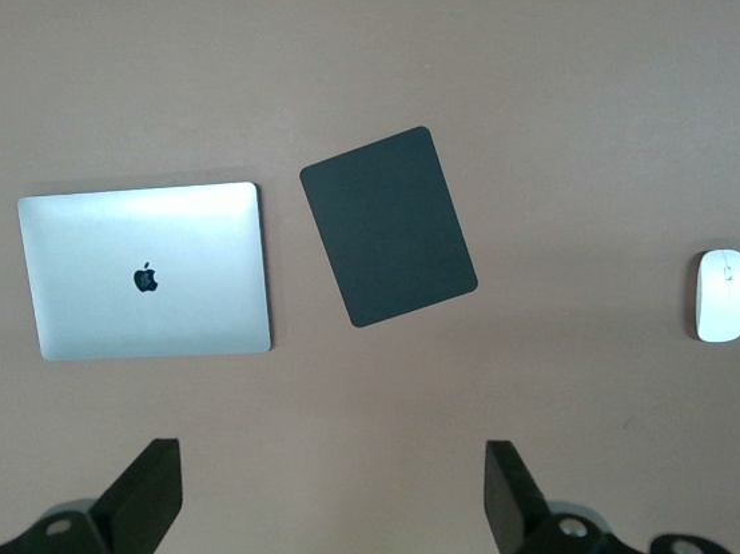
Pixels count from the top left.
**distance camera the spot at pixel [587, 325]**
~641 mm

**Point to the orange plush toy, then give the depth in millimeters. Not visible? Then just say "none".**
none

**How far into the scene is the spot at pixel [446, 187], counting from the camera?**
~619 mm

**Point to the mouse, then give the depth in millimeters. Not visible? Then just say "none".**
[724, 295], 605 mm

